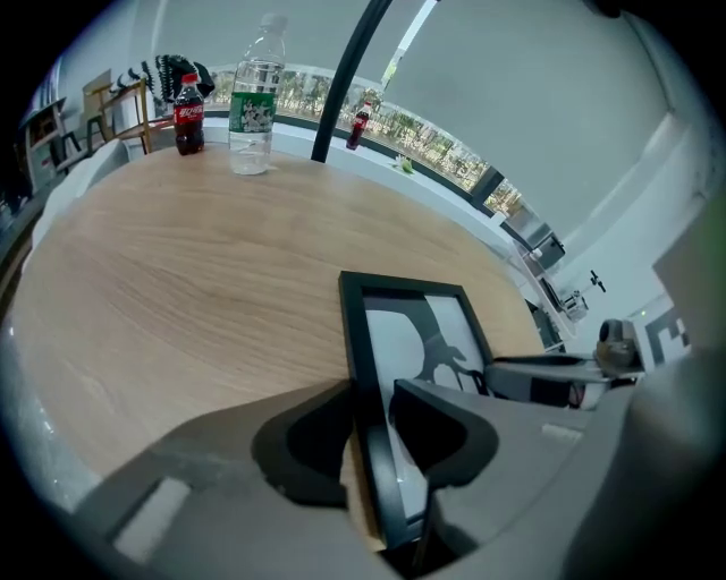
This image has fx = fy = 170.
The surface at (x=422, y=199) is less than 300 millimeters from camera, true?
no
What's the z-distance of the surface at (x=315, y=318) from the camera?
12.3 centimeters
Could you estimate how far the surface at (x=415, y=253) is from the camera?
22.3 centimeters
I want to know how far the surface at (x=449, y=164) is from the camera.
89.2 centimeters
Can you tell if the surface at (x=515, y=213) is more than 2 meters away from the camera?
no
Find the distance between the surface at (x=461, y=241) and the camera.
31.7 centimeters
